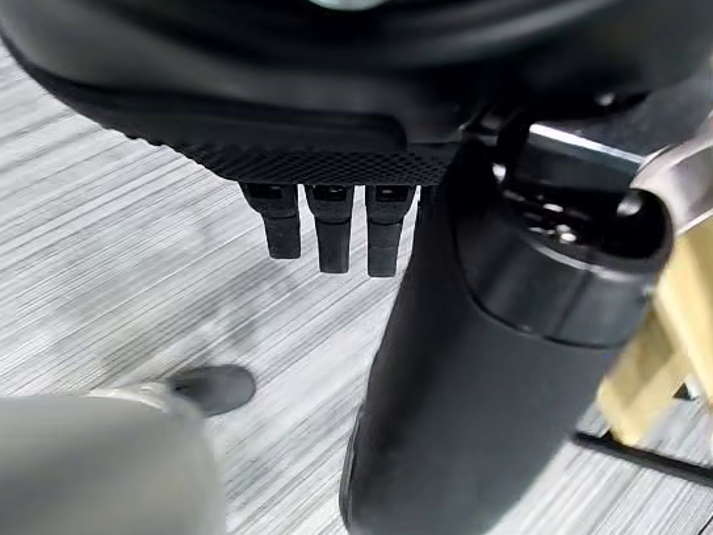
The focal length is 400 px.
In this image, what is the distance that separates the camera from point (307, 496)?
0.58 meters

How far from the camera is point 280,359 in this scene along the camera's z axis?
57.0cm

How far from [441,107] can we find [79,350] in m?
0.57

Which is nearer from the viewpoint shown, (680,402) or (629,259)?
(629,259)

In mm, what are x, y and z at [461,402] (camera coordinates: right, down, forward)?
(16, 21, 61)

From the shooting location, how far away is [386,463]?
0.238 feet

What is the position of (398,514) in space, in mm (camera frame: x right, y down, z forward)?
(8, 46, 75)

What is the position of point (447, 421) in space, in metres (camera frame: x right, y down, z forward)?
(0.015, 0.025, 0.064)

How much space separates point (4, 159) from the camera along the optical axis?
1.528 ft

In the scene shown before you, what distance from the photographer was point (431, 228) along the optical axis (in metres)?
0.06

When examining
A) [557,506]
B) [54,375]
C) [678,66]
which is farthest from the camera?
[557,506]

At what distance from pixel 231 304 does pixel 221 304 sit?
0.52 inches

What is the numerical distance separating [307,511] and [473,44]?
65.8cm

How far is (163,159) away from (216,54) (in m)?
0.54

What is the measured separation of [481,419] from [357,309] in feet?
1.82

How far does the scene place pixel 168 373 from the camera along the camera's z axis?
0.52 meters

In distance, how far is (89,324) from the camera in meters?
0.50

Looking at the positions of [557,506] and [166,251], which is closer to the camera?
[166,251]

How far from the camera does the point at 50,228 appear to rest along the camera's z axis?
18.95 inches

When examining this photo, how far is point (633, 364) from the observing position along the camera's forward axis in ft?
2.09

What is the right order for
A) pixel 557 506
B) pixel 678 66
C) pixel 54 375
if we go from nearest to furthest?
pixel 678 66 → pixel 54 375 → pixel 557 506

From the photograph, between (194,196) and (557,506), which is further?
(557,506)

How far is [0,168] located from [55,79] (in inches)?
21.77
